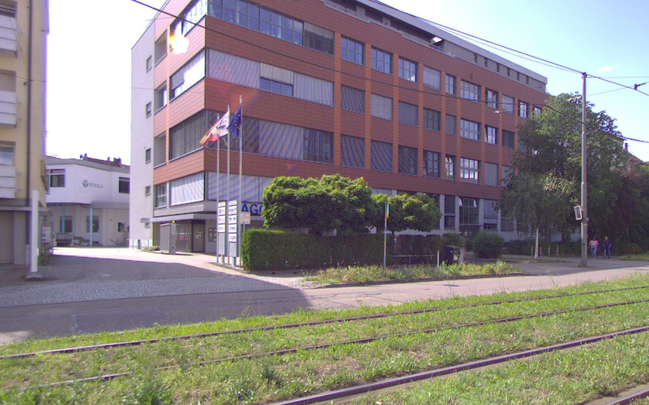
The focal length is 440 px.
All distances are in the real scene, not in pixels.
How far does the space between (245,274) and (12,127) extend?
465 inches

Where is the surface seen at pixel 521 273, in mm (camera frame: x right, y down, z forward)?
(8309, 2860, 18283)

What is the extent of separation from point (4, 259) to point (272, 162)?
1933 centimetres

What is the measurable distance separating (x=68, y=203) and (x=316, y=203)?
56688mm

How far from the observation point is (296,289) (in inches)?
502

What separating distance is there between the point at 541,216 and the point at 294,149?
62.8 feet

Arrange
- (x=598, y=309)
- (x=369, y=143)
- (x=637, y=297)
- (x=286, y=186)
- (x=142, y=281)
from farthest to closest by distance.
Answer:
(x=369, y=143), (x=286, y=186), (x=142, y=281), (x=637, y=297), (x=598, y=309)

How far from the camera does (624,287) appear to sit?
1174cm

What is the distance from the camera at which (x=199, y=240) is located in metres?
32.9

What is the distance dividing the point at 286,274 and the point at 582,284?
9.65m

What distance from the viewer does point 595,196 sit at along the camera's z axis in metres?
35.0

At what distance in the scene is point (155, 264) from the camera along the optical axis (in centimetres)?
1930

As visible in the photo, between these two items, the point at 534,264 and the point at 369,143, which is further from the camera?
the point at 369,143

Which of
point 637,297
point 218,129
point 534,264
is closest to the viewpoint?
point 637,297

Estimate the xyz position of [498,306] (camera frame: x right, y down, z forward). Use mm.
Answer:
(3419, 1959, 8489)

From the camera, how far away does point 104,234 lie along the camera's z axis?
201 ft

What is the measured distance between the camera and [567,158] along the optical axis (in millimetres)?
36117

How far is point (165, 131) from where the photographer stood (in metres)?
38.2

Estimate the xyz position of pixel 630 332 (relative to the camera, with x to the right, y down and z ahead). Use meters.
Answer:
(4.53, 1.84, 6.31)

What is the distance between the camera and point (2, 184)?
1796 centimetres

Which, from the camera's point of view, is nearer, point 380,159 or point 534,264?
point 534,264

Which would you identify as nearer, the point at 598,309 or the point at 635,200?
the point at 598,309

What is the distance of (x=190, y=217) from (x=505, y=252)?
77.6ft
